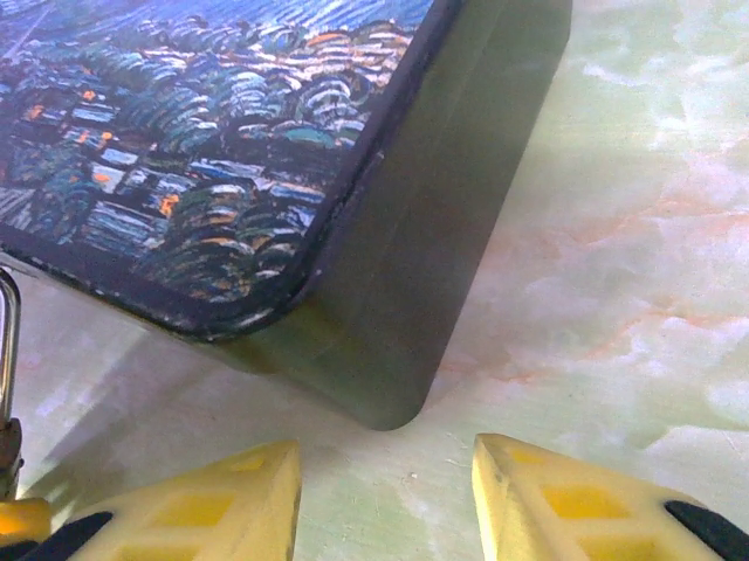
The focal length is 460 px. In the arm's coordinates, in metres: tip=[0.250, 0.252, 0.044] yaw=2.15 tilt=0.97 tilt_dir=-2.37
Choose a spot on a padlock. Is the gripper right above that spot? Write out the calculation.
Padlock: at (14, 300)
Spot straight below the gripper: (422, 476)
Error right in the image ≈ -0.106 m
Error up in the image ≈ 0.046 m
Image right, in the arm's axes = (cos(yaw), sin(yaw)) = (cos(2.15), sin(2.15)) = (-0.547, 0.837)
Image up, in the arm's axes = (-sin(yaw), cos(yaw)) = (-0.837, -0.547)
Move = error right * image right + error up * image up = -0.106 * (-0.547, 0.837) + 0.046 * (-0.837, -0.547) = (0.019, -0.114) m
New position = tip + move = (0.250, 0.252) + (0.019, -0.114) = (0.269, 0.138) m
Distance to move = sqrt(0.019^2 + (-0.114)^2) = 0.116 m
Lined up (within 0.02 m)? 0.116 >= 0.02, so no
